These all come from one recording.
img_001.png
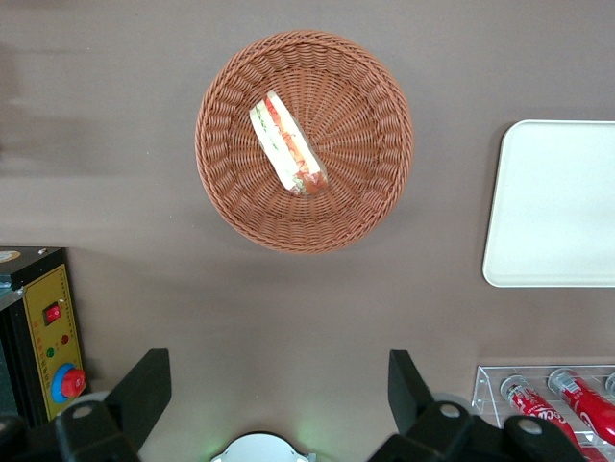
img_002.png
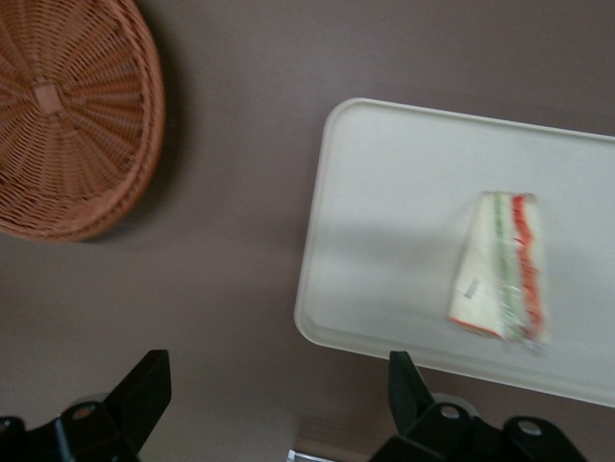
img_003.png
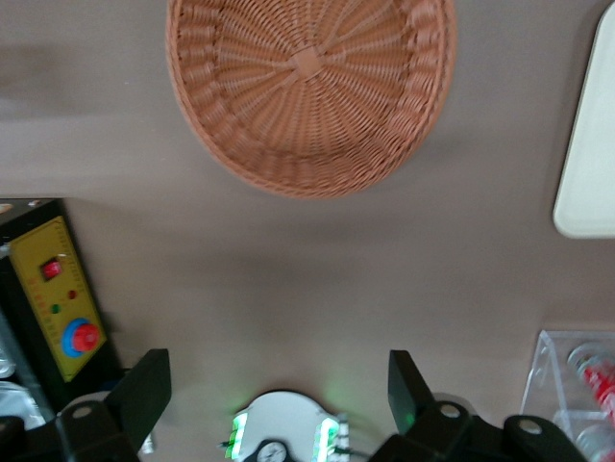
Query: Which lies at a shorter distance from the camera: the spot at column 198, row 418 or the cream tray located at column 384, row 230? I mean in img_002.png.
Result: The cream tray located at column 384, row 230 is nearer the lens.
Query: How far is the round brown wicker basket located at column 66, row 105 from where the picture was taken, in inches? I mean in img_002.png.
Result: I'd estimate 15.5 in.
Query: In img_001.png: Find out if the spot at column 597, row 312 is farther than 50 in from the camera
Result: No.
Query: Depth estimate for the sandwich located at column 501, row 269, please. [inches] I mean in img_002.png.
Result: It's 14.9 in away.
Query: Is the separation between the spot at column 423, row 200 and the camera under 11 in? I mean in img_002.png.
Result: No.
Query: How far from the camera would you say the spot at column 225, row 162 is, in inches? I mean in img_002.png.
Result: The camera is 15.6 in from the spot at column 225, row 162.
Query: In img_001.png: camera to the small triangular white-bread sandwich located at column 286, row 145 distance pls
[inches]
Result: I'd estimate 17.9 in.
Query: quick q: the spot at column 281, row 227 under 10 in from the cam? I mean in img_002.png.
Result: No.
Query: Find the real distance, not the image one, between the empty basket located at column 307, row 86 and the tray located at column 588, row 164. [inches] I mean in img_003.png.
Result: 13.4 in
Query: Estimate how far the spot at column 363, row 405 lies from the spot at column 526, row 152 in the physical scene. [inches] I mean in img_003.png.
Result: It comes to 18.9 in.
